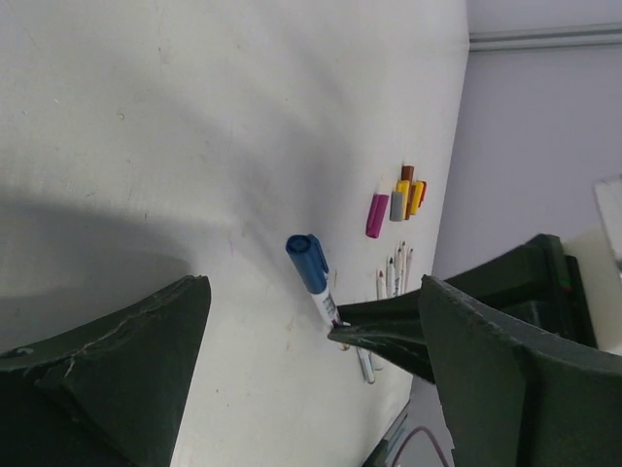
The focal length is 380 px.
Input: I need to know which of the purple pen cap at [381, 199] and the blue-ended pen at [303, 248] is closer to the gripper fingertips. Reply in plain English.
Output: the blue-ended pen
